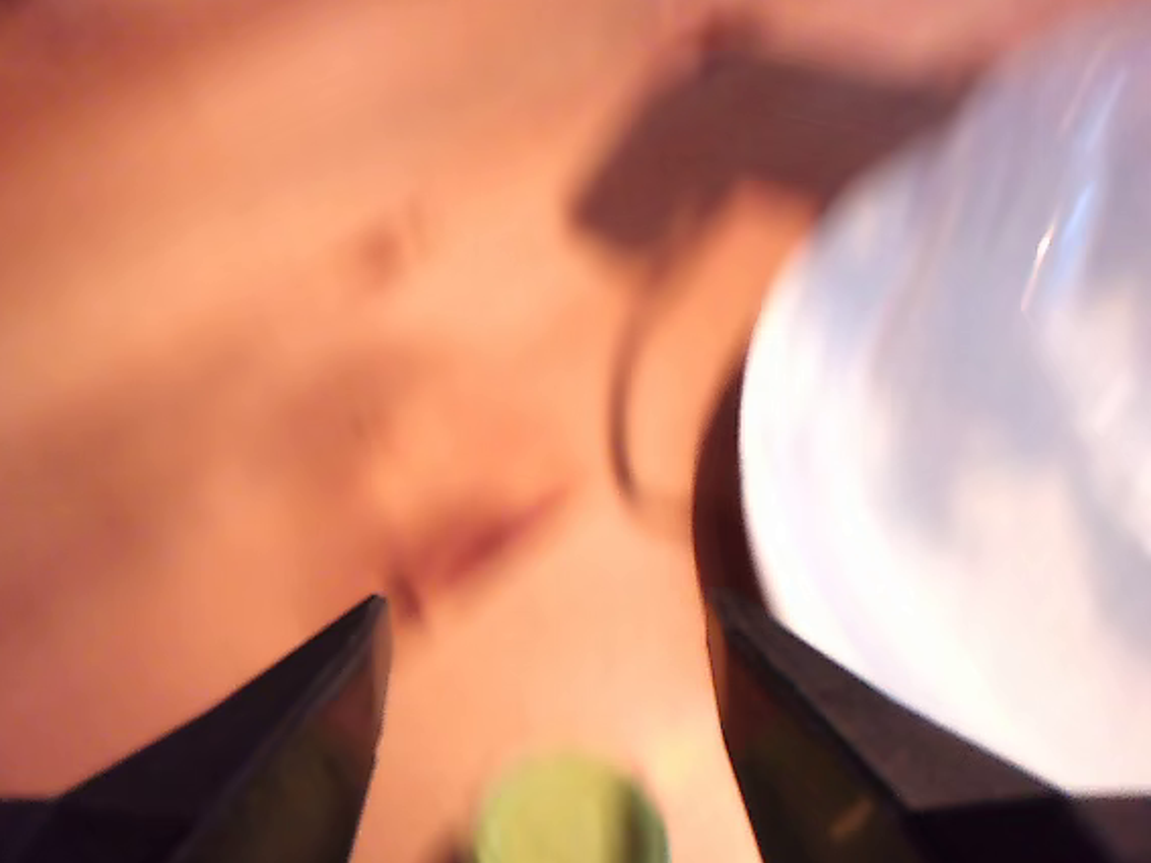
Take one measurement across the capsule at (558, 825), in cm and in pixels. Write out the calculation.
Actual size ≈ 2.7 cm
Opposite edges: (474, 825), (664, 825)
Size in the image = 664 - 474 = 190 px
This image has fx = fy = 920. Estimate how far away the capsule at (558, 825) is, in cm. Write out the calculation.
Distance from the camera = focal length * actual size / size in the image = 920 * 2.7 / 190 = 13.1 cm
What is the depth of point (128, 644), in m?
0.180
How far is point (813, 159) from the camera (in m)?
0.261
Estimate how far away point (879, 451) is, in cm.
19.2
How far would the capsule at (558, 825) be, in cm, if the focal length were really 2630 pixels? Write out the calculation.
Distance from the camera = focal length * actual size / size in the image = 2630 * 2.7 / 190 = 37.4 cm
